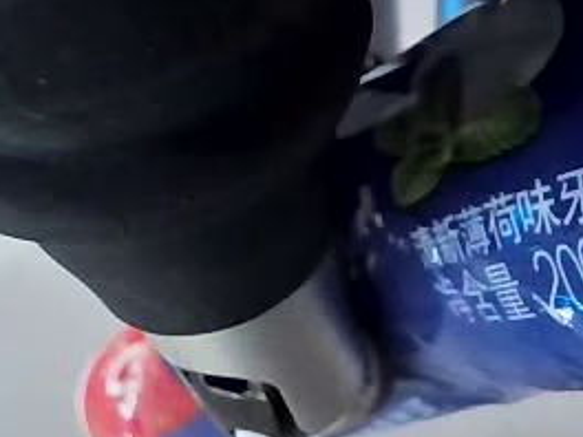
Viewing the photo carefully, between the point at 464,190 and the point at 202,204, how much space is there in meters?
0.032

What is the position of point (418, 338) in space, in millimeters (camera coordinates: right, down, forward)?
(18, 17, 97)

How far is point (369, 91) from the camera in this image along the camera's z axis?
3.84 inches

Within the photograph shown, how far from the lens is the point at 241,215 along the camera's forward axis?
0.078 m

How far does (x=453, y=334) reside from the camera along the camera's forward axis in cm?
9.1

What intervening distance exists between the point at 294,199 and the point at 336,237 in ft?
0.050

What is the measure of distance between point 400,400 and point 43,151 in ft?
0.223

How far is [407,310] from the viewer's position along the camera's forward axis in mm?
95

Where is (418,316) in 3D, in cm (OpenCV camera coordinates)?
(1.8, 1.4, 9.4)

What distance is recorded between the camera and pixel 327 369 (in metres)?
0.103

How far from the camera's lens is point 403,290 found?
94 mm

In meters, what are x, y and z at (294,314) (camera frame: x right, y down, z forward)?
(0.001, 0.013, 0.096)

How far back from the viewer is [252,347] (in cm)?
9.8

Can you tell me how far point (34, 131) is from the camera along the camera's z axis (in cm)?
6.5

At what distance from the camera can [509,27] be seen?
0.080 m

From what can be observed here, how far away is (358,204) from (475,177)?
0.021 metres

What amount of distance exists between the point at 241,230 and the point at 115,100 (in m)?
0.024

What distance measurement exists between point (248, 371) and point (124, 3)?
0.062m
